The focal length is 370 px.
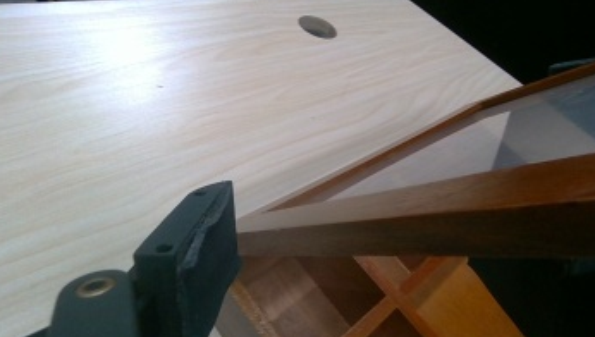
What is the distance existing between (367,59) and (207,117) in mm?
227

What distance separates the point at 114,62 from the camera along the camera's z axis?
0.317m

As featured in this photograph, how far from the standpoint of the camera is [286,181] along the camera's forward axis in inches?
11.13

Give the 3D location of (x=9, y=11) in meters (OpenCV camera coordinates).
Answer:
(-0.236, -0.129, 0.322)

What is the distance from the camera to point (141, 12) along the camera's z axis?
14.72 inches

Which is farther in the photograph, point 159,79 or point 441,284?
point 159,79

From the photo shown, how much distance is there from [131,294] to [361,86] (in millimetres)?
370

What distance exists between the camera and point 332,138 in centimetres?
33.1

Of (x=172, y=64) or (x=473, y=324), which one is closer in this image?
(x=473, y=324)

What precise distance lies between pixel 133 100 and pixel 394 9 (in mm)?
433

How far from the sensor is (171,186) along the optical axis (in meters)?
0.253

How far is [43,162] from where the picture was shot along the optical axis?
239 mm

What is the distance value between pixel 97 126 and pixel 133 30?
0.128 meters

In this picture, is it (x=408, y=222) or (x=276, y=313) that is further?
(x=276, y=313)

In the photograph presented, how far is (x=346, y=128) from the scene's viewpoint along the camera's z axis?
34.6 cm

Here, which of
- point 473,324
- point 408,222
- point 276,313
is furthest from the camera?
point 473,324

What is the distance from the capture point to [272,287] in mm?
223

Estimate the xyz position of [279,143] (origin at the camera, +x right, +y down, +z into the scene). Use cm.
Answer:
(-1.4, -2.0, 30.8)

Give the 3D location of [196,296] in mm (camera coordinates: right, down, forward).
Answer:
(-19, 24, 71)

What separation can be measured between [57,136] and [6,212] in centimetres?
6.2

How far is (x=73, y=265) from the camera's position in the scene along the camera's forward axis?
20.3 cm

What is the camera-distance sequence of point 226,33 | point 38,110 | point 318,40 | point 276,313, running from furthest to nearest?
point 318,40 → point 226,33 → point 38,110 → point 276,313

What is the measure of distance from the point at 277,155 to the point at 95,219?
134 mm
